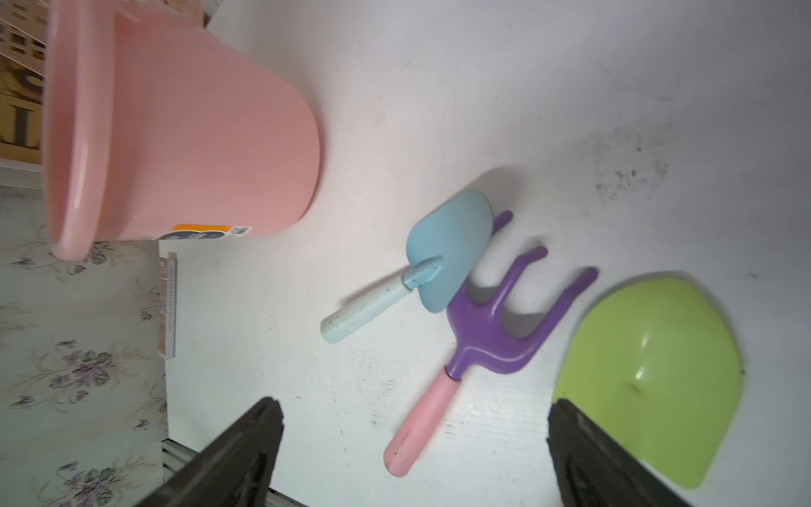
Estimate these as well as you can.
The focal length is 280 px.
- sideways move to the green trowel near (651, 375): Right 13.3 cm
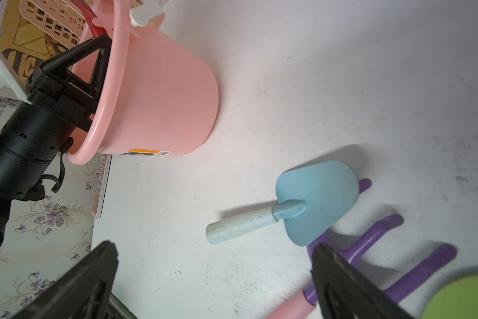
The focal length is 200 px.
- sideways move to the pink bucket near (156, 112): Left 6.8 cm
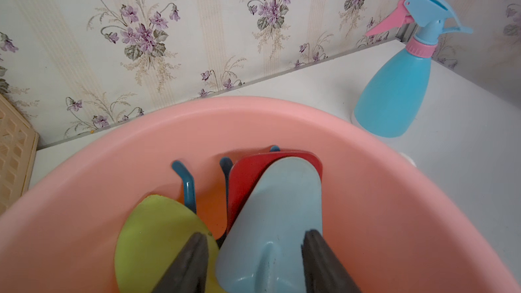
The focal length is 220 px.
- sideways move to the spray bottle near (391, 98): Right 19.0 cm
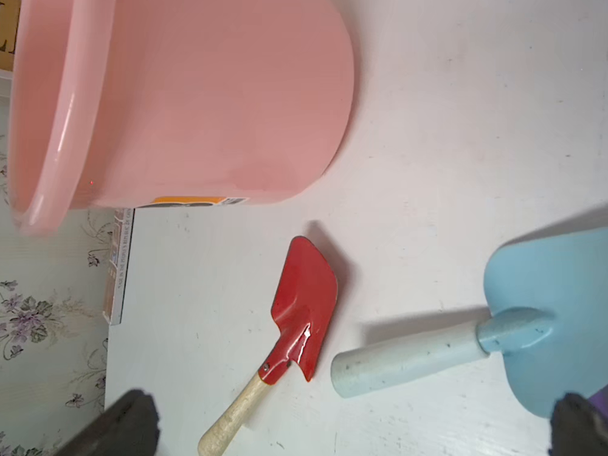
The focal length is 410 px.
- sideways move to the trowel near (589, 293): Right 10.4 cm
